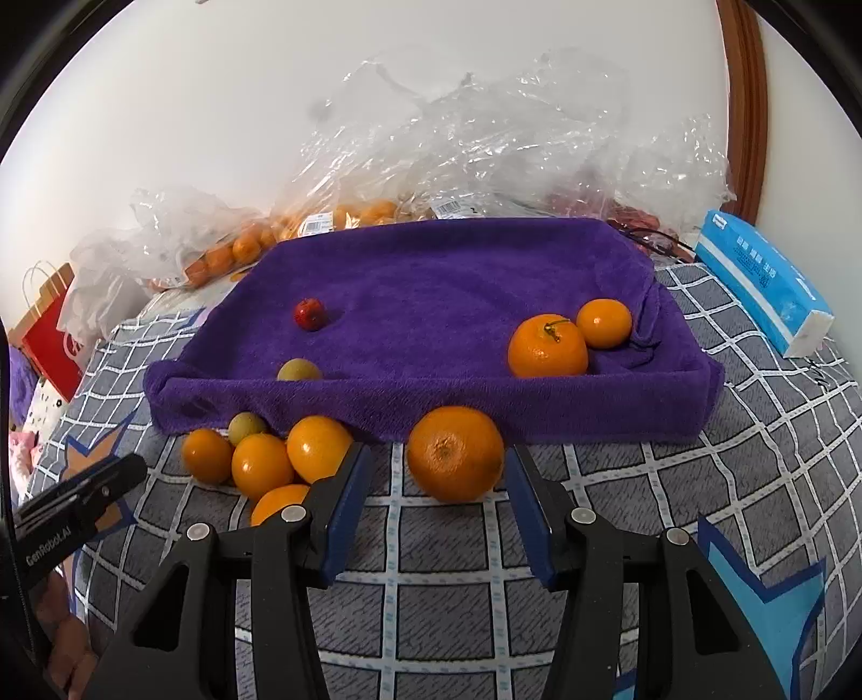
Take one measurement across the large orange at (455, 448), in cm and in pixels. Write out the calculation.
Real size ≈ 3.9 cm
Opposite edges: (453, 502), (457, 406)
Size in pixels = sqrt((457 - 453)^2 + (502 - 406)^2) = 96 px
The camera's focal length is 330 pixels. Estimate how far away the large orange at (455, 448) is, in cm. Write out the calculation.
Distance from the camera = focal length * real size / size in pixels = 330 * 3.9 / 96 = 13.4 cm
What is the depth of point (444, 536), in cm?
12.8
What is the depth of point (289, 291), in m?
0.277
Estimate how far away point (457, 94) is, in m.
0.308
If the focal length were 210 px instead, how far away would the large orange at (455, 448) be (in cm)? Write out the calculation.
Distance from the camera = focal length * real size / size in pixels = 210 * 3.9 / 96 = 8.5 cm
